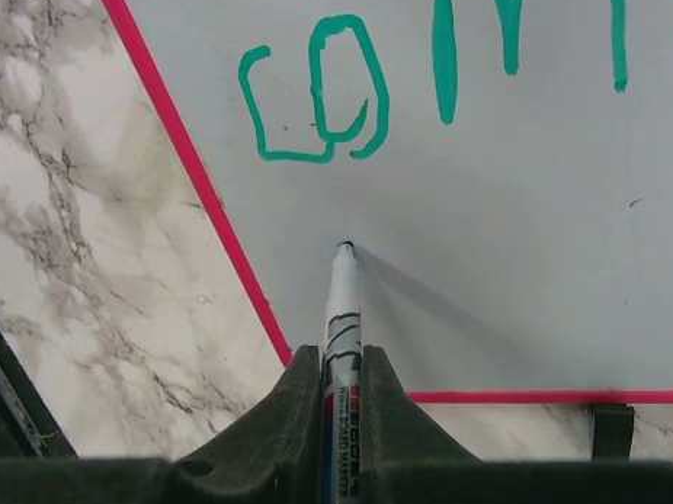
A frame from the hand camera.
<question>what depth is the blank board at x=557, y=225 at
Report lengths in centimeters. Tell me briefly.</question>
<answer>Roughly 16.6 cm.</answer>
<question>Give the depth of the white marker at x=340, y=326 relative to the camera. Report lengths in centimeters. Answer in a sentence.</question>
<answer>I'd say 14.5 cm.</answer>
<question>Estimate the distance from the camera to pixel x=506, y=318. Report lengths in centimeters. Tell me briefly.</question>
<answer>Around 19.2 cm.</answer>
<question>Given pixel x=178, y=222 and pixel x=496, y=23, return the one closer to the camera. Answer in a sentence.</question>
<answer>Pixel x=496, y=23 is the nearer one.</answer>
